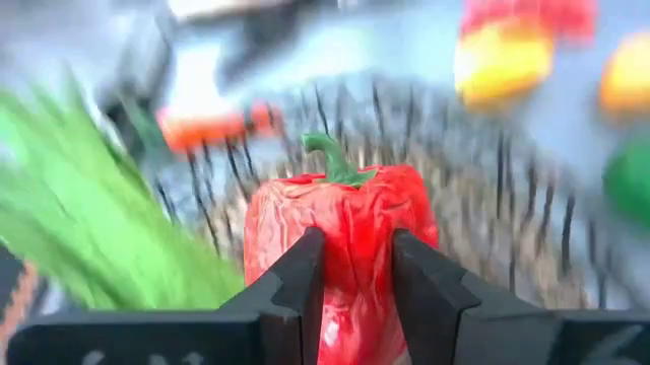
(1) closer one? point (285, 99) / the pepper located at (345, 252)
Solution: The closer one is the pepper located at (345, 252).
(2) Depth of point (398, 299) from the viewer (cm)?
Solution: 9.2 centimeters from the camera.
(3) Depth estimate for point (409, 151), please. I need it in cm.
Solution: Roughly 34.7 centimeters.
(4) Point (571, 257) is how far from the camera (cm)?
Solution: Depth: 26.7 centimeters.
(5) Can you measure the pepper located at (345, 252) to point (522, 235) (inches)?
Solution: Somewhere around 9.5 inches.
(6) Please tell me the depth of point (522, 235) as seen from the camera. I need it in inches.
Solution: Somewhere near 11.1 inches.
